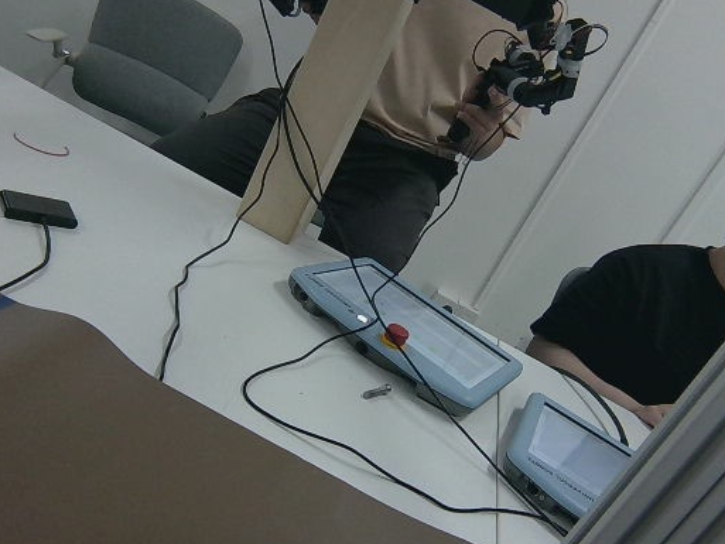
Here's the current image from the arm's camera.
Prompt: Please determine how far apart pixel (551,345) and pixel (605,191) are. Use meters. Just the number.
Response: 1.059

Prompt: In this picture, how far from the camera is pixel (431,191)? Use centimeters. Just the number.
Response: 139.0

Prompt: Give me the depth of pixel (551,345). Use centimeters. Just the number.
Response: 132.2

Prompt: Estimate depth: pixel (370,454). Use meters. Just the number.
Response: 0.643

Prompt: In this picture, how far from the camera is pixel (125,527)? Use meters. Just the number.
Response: 0.307

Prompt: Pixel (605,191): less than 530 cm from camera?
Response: Yep.

